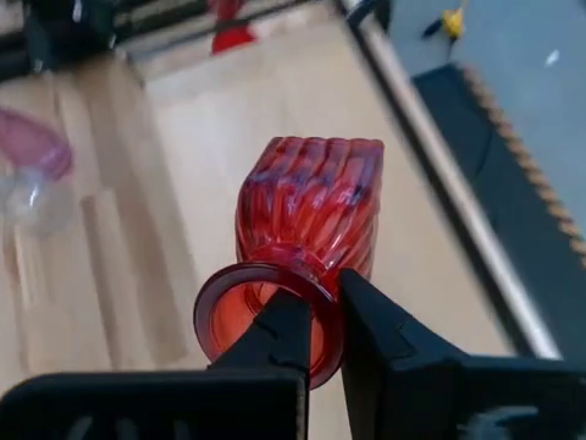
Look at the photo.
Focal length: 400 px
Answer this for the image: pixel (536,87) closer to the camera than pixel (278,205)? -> No
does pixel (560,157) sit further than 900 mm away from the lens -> Yes
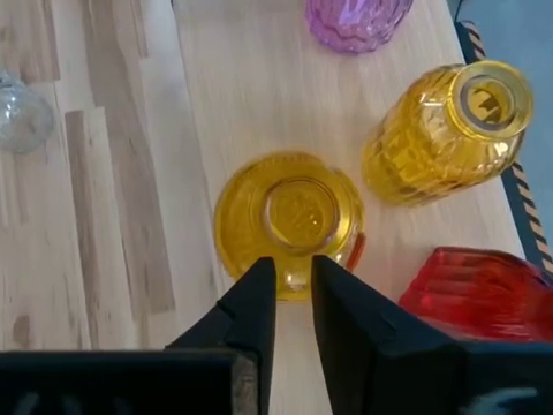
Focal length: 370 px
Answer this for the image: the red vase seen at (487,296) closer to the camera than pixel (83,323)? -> Yes
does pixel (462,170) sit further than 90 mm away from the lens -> Yes
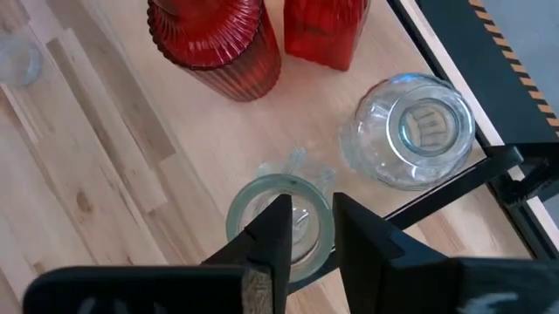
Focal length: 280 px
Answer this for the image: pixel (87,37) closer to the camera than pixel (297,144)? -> No
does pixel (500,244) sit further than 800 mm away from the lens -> No
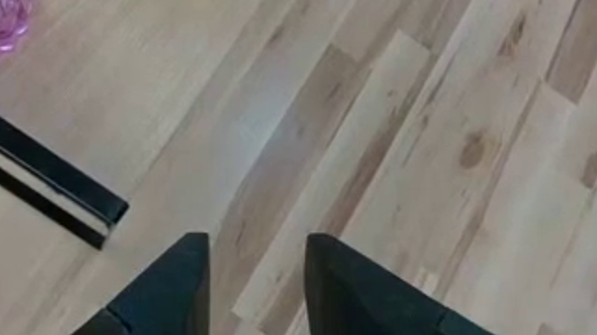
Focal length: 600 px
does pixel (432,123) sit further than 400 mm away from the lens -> Yes
